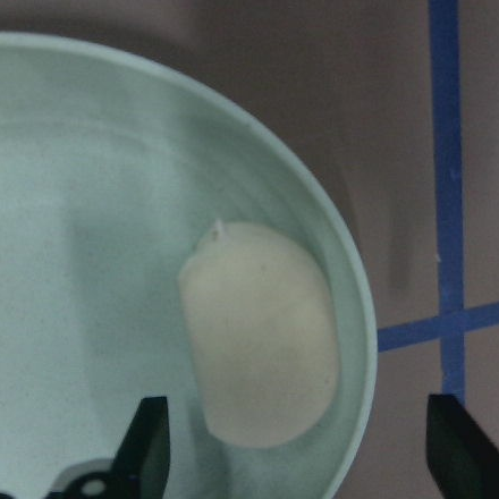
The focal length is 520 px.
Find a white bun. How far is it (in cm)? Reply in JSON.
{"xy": [258, 346], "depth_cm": 14.6}
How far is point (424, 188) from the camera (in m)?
0.180
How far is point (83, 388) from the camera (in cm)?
17.6
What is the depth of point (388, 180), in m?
0.177
